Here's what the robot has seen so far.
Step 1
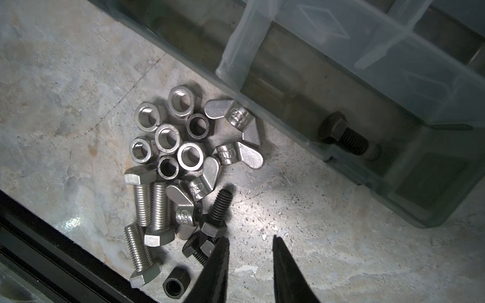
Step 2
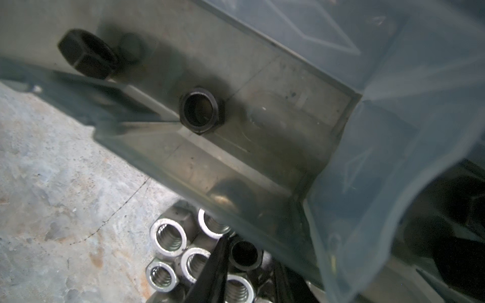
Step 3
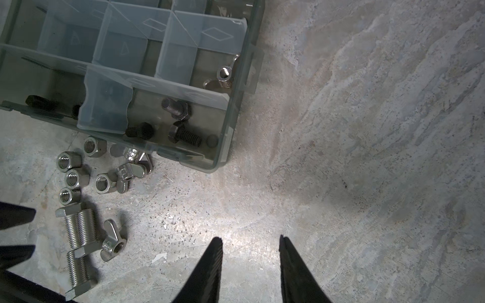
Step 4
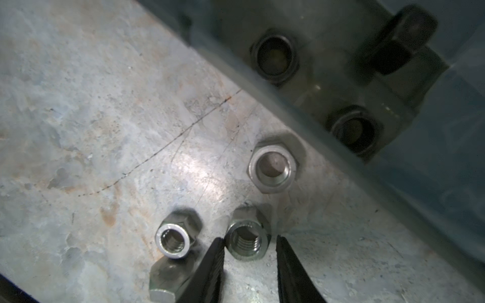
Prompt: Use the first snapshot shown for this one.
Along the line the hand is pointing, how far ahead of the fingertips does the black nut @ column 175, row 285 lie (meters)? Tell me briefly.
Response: 0.030m in the pointing direction.

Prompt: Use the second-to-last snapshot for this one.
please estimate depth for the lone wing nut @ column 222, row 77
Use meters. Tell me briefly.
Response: Its depth is about 0.205m.

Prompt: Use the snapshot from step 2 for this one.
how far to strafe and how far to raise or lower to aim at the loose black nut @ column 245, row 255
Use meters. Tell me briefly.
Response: Move 0.001m left and 0.008m down.

